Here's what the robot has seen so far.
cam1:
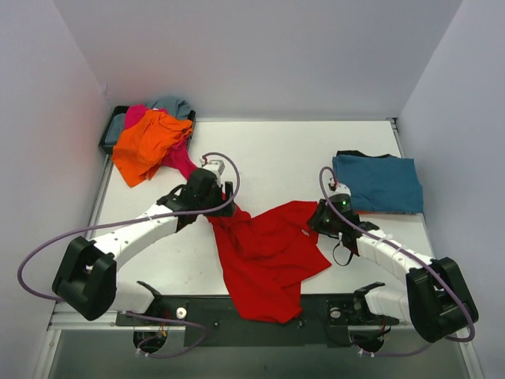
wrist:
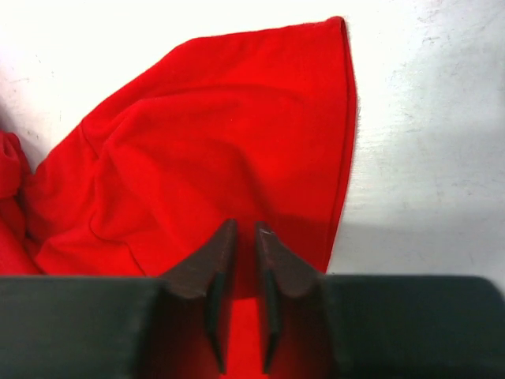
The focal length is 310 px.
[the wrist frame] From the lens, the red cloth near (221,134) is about 0.172 m away.
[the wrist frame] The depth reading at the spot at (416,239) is 0.148 m.
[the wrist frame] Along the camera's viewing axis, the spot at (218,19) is 0.173 m out.
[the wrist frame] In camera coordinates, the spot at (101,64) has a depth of 0.212 m.
